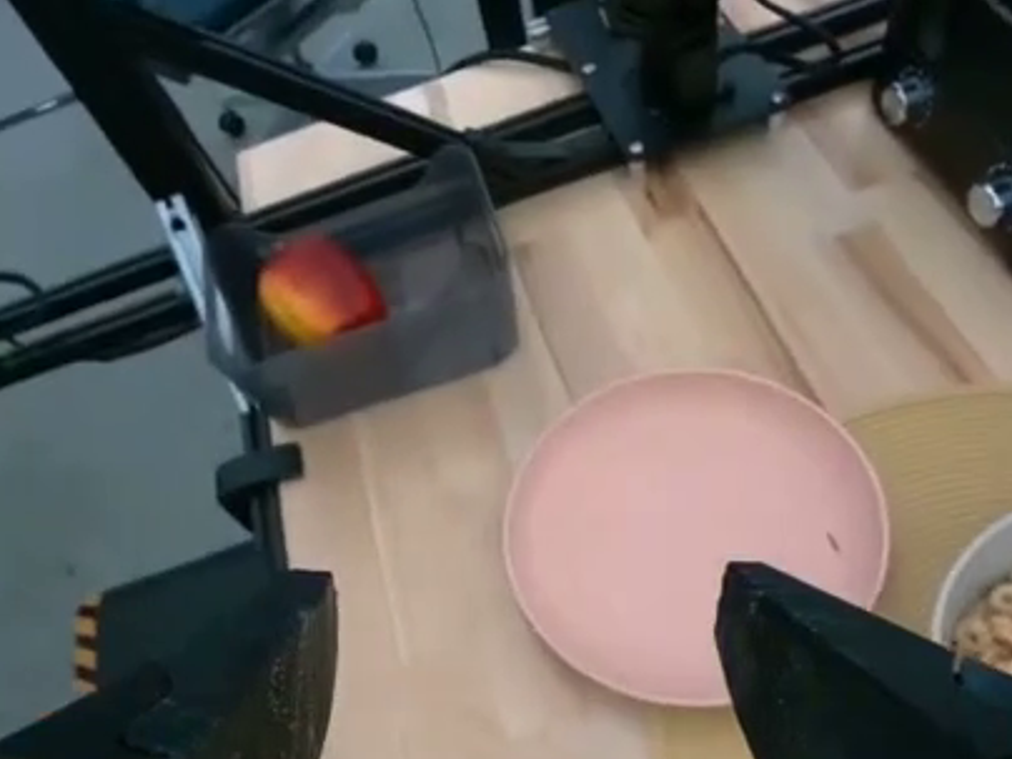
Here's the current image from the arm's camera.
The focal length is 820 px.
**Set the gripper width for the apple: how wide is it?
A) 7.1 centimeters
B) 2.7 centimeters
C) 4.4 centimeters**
A)

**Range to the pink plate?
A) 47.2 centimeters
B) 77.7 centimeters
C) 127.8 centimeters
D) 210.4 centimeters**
A)

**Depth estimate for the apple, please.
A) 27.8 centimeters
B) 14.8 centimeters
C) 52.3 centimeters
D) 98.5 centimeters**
C)

